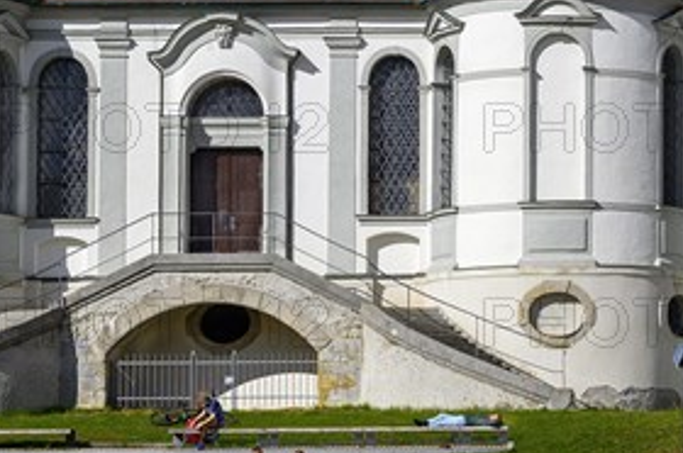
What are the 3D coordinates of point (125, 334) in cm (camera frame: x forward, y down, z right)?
(5069, 200, -397)

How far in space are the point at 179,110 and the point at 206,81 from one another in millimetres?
780

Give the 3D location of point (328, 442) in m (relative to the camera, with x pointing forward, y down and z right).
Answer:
(44.95, 3.51, -0.22)

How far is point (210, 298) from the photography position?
166ft

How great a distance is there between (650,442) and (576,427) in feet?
5.35

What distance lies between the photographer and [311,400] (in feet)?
169

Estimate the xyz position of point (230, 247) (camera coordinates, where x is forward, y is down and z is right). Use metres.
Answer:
(53.97, 0.41, -2.17)

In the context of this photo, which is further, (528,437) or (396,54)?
(396,54)

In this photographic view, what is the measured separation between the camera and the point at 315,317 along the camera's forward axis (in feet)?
165

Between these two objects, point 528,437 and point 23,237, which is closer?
point 528,437

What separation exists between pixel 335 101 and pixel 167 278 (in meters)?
5.59

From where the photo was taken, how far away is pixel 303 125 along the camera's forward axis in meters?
54.0

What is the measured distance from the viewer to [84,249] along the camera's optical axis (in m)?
53.8

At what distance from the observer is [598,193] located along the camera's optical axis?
2019 inches

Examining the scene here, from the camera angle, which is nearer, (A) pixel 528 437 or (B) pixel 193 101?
(A) pixel 528 437

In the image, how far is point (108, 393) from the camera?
166 feet

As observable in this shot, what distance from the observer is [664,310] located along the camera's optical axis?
2036 inches

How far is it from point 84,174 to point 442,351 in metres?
9.42

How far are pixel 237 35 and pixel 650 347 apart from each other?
1013 centimetres

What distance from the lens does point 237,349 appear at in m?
52.5

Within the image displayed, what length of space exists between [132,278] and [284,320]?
300 cm
